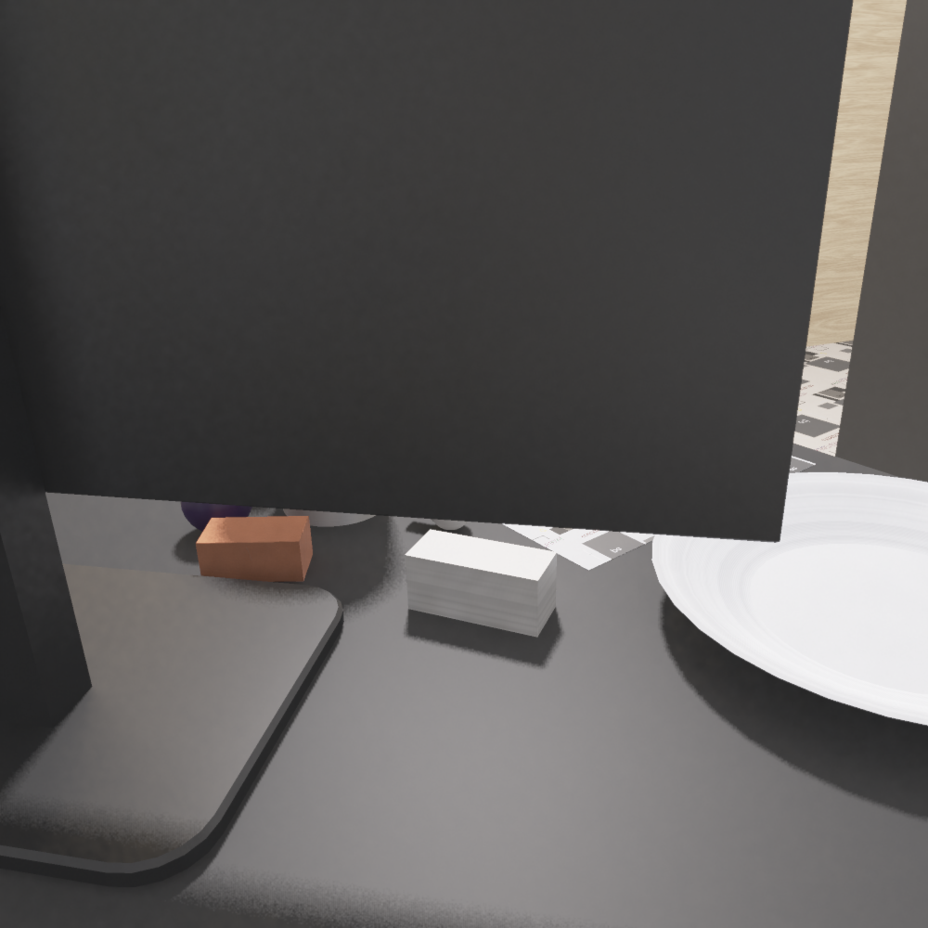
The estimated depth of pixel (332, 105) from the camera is 23.8 cm.
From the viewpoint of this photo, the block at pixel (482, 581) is 38.5 cm away.
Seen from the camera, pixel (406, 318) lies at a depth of 25.8 cm.
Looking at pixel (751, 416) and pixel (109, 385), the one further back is pixel (109, 385).
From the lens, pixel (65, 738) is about 31.6 cm away.
